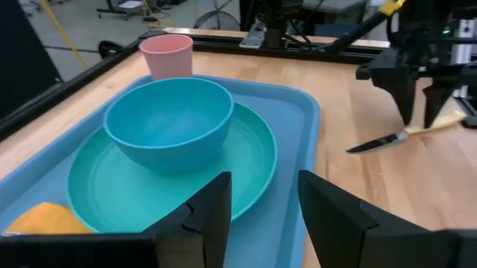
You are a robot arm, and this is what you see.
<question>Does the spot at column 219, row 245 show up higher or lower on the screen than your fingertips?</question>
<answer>lower</answer>
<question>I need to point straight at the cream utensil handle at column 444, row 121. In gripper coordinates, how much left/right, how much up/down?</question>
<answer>right: 31.6cm; down: 5.3cm</answer>
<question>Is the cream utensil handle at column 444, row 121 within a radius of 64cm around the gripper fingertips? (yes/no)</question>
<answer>yes</answer>
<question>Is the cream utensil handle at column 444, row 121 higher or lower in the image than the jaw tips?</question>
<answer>higher</answer>
